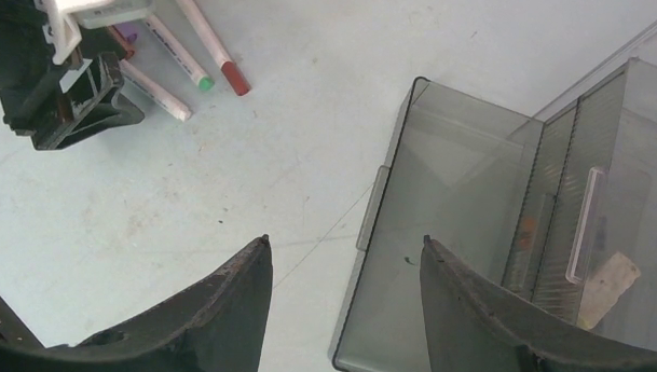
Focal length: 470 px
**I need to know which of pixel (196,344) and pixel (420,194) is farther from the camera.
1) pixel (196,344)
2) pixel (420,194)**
2)

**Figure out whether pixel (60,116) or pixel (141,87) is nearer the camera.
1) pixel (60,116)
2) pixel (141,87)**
1)

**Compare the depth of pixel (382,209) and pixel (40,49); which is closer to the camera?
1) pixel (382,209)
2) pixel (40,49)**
2)

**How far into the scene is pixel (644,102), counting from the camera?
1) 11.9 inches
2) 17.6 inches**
1)

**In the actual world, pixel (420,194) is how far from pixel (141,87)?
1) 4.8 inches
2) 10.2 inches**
2)

